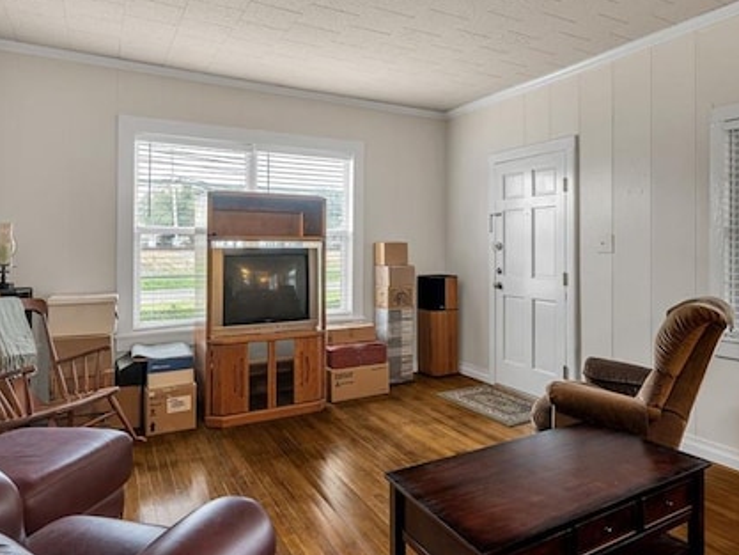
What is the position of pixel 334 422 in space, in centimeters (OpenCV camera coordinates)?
(-25, 107, 400)

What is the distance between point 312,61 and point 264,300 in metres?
1.87

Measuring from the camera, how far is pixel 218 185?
4.51 meters

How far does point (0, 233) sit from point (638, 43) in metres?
4.36

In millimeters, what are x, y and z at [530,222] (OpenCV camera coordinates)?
(1397, -476, 4395)

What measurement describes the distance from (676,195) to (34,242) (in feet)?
14.4

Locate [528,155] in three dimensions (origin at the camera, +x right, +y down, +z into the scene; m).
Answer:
(1.38, -1.05, 4.35)

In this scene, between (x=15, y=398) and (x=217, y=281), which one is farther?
(x=217, y=281)

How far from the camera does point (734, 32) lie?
9.17 feet

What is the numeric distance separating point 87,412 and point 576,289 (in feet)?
11.7

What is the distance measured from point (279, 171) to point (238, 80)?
2.67 ft

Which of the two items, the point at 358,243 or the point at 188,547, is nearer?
the point at 188,547

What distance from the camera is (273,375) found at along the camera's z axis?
4137 millimetres

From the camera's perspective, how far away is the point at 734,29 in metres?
2.79

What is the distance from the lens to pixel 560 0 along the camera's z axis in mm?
2808

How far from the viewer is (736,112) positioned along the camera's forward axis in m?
2.80

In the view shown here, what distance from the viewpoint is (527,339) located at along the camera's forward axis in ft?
14.7

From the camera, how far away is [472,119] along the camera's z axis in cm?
508

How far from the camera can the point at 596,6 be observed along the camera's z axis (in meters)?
2.86

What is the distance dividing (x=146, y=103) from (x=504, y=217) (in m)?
3.11

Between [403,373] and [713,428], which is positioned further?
[403,373]

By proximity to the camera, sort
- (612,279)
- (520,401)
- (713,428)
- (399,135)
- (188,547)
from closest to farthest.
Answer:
(188,547)
(713,428)
(612,279)
(520,401)
(399,135)

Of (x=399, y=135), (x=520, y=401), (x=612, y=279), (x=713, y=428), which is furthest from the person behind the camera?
(x=399, y=135)
